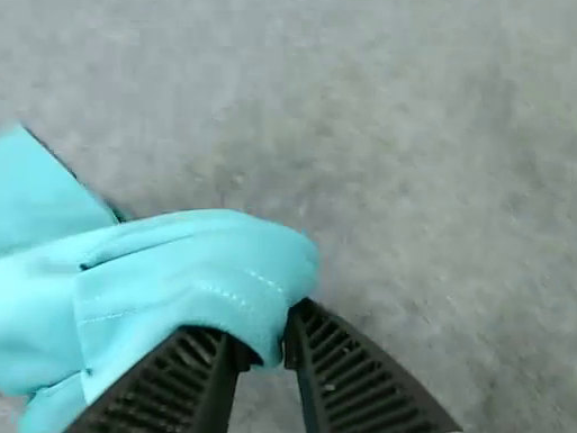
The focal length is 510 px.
Prompt: Is the point at (286,324) farther from the camera than the point at (447,128), or is it the other way around?
Response: point at (447,128)

Prompt: How far does the point at (529,74) lie from the point of view of this shot? (Unit: centimeters) Number only.
Response: 43.8

Prompt: the point at (82,156) further than 21 cm from cam
Response: Yes.

Prompt: Need depth of the point at (291,210) from the camera. (Unit: centimeters) Number only.
Response: 37.4

Prompt: Estimate the camera's range to the point at (171,177). (Unit: centimeters) Number only.
Response: 38.2

Prompt: is the point at (92,90) closer than 20 cm to the camera
Response: No.

Prompt: Report the point-to-point distance between the point at (447,128) and the point at (171,177). (Unit: centimeters) Number only.
Response: 22.0

